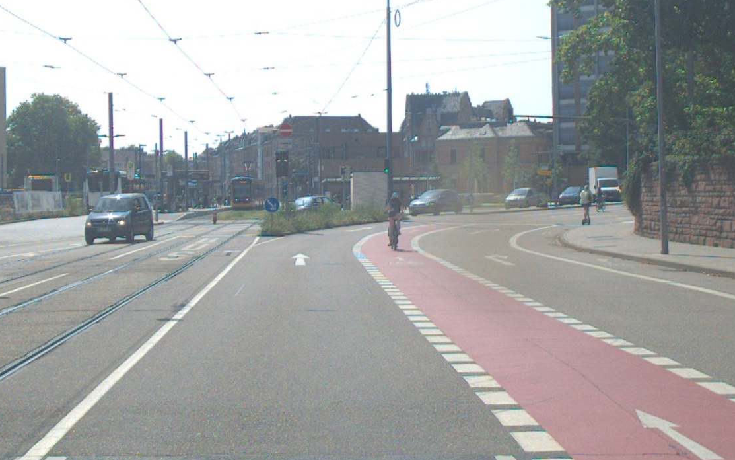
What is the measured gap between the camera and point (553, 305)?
15.3 m

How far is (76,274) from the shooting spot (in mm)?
21977

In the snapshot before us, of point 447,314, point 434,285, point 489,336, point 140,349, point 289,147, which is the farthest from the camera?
point 289,147

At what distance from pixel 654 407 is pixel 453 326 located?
17.4ft

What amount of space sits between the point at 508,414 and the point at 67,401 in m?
3.31

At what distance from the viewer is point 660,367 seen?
9.47 meters

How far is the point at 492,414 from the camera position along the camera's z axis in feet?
24.7

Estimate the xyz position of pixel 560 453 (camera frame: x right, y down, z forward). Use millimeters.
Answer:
(1134, 1246, 6324)

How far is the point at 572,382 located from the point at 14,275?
16026mm

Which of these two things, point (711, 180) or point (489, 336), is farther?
point (711, 180)

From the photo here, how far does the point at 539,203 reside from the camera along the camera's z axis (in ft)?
257

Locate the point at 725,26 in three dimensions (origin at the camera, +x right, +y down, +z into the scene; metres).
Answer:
(10.08, -5.45, 29.87)

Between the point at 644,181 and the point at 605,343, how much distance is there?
87.5 feet

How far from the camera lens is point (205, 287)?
18.6 m

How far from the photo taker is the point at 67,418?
743cm

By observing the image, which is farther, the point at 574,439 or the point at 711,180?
the point at 711,180

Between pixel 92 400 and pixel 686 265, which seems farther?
pixel 686 265

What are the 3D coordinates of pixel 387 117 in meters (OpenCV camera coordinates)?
(1.14, -5.93, 58.88)

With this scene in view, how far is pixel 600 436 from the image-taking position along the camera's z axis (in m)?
6.91

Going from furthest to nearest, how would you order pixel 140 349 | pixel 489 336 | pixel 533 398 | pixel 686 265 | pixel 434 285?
pixel 686 265 → pixel 434 285 → pixel 489 336 → pixel 140 349 → pixel 533 398

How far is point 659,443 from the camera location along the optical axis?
6.68 m

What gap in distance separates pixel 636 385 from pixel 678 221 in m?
25.1

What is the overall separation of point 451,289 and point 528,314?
12.8 ft
